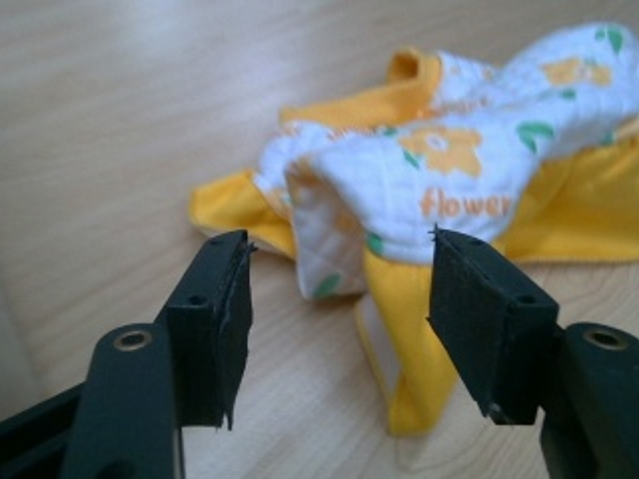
1. distance camera pixel (392, 108)
Reply in plain English.
Looks like 0.236 m.
2. Is the camera more than 0.2 m away from pixel (238, 300)?
no
3. Could you work out the distance between pixel (496, 236) and pixel (374, 38)? Reply in plain English.
My estimate is 0.241 m.
4. From where this photo was taken, how far away is pixel (496, 236)? Reply in plain English.
Estimated at 0.139 m.
5. If you measured straight from pixel (508, 254) to pixel (76, 160) with a ruler, what would you get? Reply in plain English.
Estimated: 0.228 m.
6. How much is the distance from pixel (392, 108) to pixel (238, 300)? Reply in plain English.
That's roughly 0.182 m.
7. What's the distance to pixel (374, 38) from the camera position? Reply in plain English.
Roughly 0.328 m.
